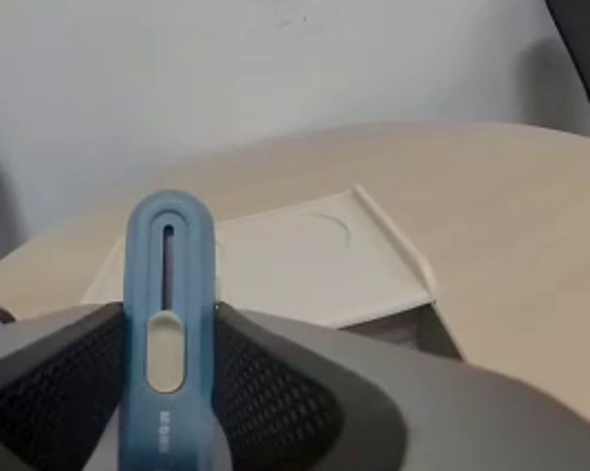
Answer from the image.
Say the depth of the spot at pixel <1, 172>. Measure in centimetres.
72.8
Depth reading at the spot at pixel <135, 192> in centimetres?
67.3
what is distance of the spot at pixel <14, 236> to the camera
Measure in centimetres.
85.6
